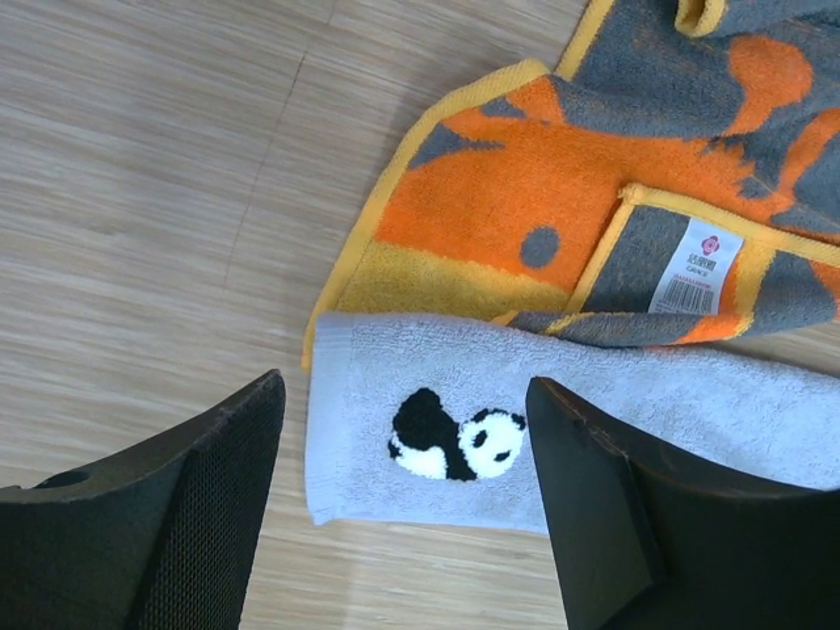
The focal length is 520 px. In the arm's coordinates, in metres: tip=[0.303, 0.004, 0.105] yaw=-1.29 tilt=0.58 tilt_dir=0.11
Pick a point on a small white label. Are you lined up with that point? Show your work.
Small white label: pixel (689, 288)
Going straight down, the gripper lands at: (393, 314)
Error right in the image ~ 0.145 m
Error up in the image ~ 0.003 m
Image right, in the arm's axes = (cos(yaw), sin(yaw)) = (cos(-1.29), sin(-1.29)) = (0.277, -0.961)
Image up, in the arm's axes = (-sin(yaw), cos(yaw)) = (0.961, 0.277)
Move = error right * image right + error up * image up = 0.145 * (0.277, -0.961) + 0.003 * (0.961, 0.277) = (0.043, -0.139) m
New position = tip + move = (0.303, 0.004) + (0.043, -0.139) = (0.346, -0.135) m
Distance to move = sqrt(0.043**2 + (-0.139)**2) = 0.145 m
Lined up (within 0.02 m)? 0.145 >= 0.02, so no
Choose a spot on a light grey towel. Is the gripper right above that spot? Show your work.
Light grey towel: pixel (754, 416)
Going straight down, the gripper lands at: (393, 314)
Error right in the image ~ 0.201 m
Error up in the image ~ -0.073 m
Image right, in the arm's axes = (cos(yaw), sin(yaw)) = (cos(-1.29), sin(-1.29)) = (0.277, -0.961)
Image up, in the arm's axes = (-sin(yaw), cos(yaw)) = (0.961, 0.277)
Move = error right * image right + error up * image up = 0.201 * (0.277, -0.961) + (-0.073) * (0.961, 0.277) = (-0.014, -0.213) m
New position = tip + move = (0.303, 0.004) + (-0.014, -0.213) = (0.289, -0.209) m
Distance to move = sqrt((-0.014)**2 + (-0.213)**2) = 0.213 m
Lined up (within 0.02 m)? 0.213 >= 0.02, so no
